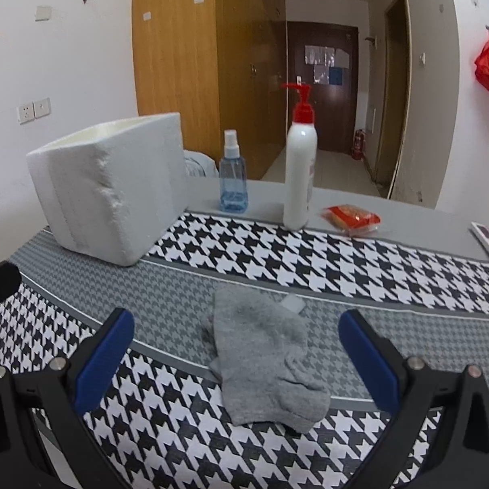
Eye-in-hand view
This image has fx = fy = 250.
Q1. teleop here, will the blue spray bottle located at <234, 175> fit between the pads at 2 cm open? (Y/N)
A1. N

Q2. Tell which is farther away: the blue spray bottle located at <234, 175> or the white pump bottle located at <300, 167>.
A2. the blue spray bottle

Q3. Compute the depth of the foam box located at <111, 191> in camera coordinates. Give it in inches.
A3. 9.2 in

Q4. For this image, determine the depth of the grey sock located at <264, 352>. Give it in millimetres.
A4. 184 mm

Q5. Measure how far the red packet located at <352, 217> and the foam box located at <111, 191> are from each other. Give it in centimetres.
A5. 31.6 cm

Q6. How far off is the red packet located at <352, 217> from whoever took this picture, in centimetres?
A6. 32.8 cm

